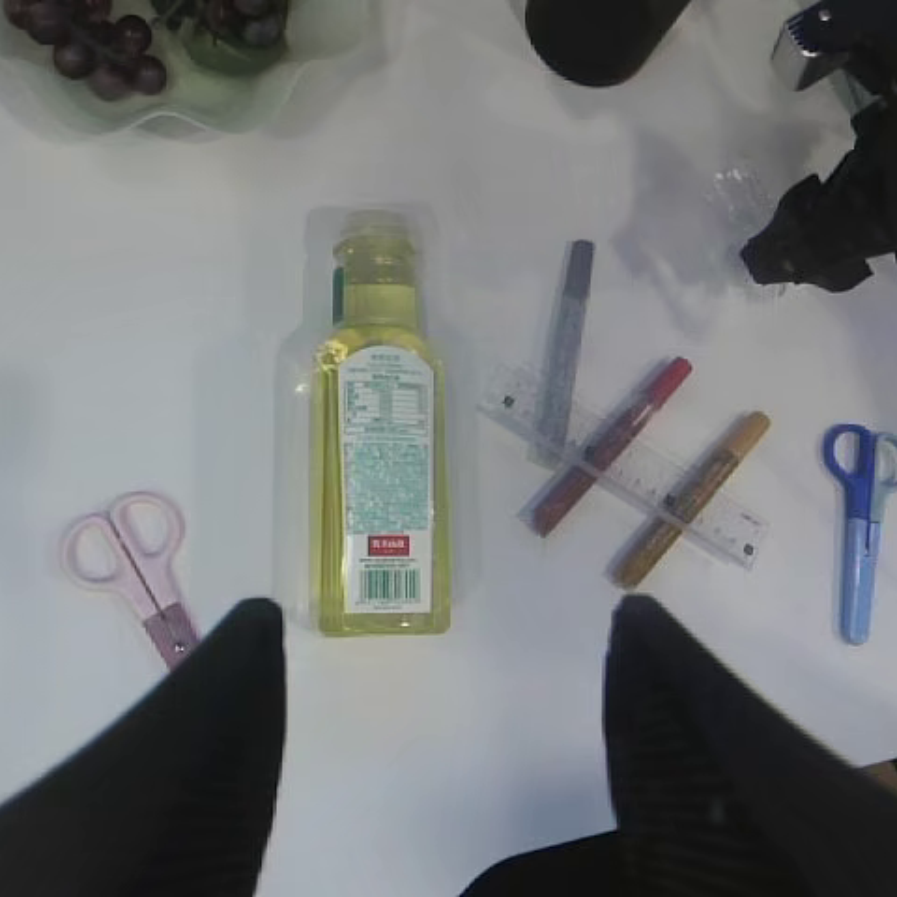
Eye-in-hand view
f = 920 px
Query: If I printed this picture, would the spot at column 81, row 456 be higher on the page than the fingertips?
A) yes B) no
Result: A) yes
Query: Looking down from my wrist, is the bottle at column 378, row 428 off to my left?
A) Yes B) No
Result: A) Yes
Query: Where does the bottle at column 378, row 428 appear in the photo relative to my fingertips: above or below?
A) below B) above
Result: B) above
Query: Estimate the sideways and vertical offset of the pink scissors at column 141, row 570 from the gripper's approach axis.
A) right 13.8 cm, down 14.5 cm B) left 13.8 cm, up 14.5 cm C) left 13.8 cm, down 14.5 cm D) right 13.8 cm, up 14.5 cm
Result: C) left 13.8 cm, down 14.5 cm
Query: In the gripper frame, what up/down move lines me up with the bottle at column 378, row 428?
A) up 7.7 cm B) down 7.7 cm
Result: B) down 7.7 cm
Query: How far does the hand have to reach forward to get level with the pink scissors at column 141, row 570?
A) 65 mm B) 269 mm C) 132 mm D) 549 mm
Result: B) 269 mm
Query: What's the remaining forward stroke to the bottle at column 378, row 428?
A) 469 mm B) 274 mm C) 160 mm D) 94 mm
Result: B) 274 mm
